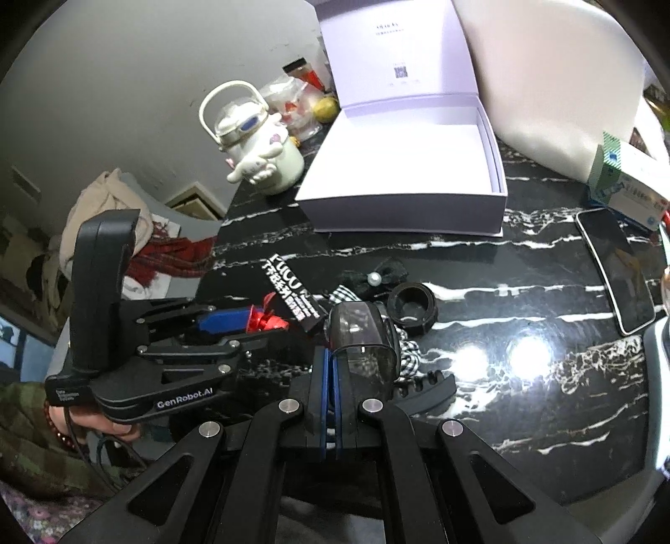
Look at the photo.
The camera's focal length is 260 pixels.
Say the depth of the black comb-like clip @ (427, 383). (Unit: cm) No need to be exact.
~18 cm

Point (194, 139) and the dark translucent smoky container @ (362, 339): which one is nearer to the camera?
the dark translucent smoky container @ (362, 339)

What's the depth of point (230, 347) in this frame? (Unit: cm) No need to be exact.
~15 cm

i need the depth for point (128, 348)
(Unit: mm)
~117 mm

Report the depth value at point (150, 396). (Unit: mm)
~95 mm

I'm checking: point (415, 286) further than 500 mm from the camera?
no

